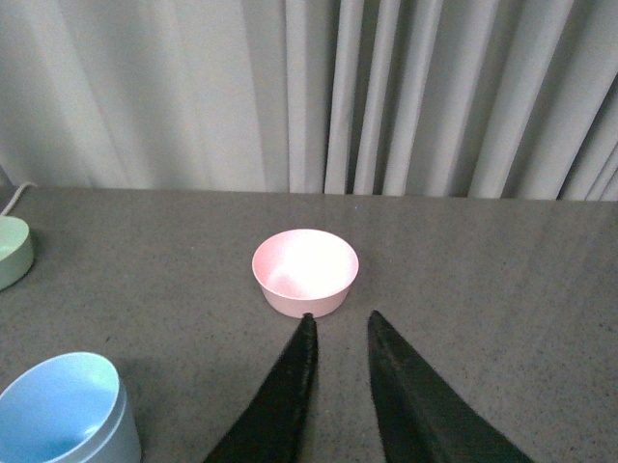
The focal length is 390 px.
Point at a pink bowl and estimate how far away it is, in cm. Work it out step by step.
Pixel: (305, 269)
Edges: (254, 273), (356, 273)
Size in the image = 356 - 254 = 102 px
Real size ≈ 11.5 cm
Distance from the camera = focal length × real size / size in the image = 390 × 11.5 / 102 = 44.0 cm
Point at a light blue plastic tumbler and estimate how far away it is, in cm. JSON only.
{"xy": [65, 410], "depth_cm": 28.3}
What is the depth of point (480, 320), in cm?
42.9
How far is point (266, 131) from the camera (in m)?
0.589
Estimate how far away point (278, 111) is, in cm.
56.7
